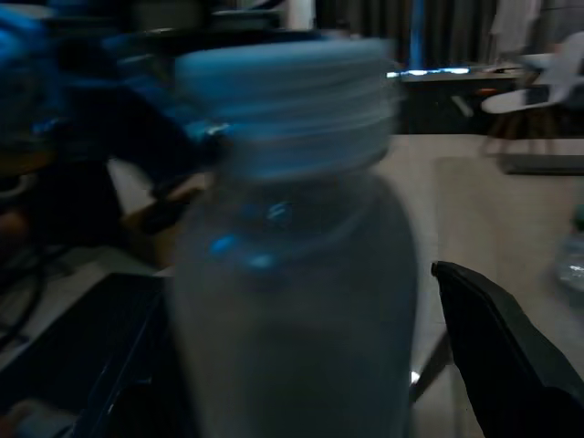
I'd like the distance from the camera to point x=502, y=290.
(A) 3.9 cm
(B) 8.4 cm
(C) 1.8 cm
(B)
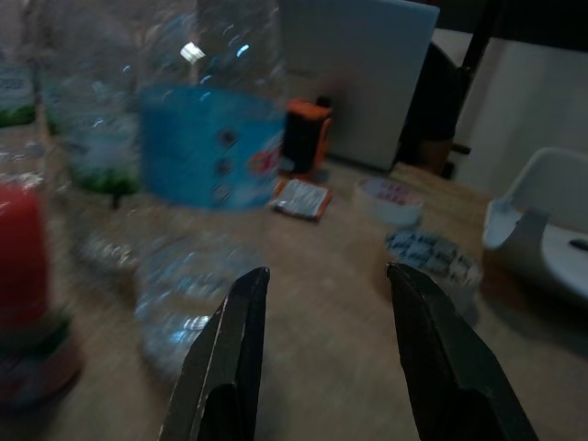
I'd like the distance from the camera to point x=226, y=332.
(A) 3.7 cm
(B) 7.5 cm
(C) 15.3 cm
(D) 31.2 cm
(B)
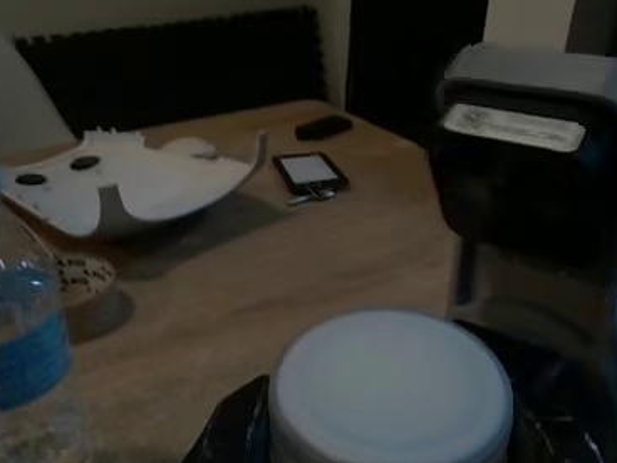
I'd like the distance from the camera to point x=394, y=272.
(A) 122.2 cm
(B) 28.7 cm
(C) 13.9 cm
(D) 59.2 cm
(D)
